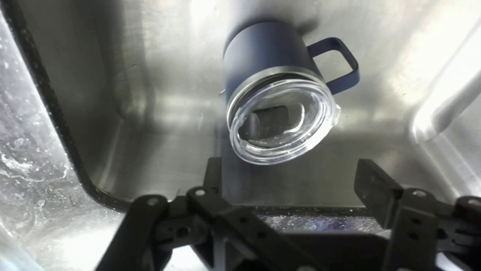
how wide the lid at [286, 117] is, in mm? No need to be exact. -> 90
Give me the range from the camera to the lid at [286, 117]. Report lengths in mm. No need to be exact. -> 234
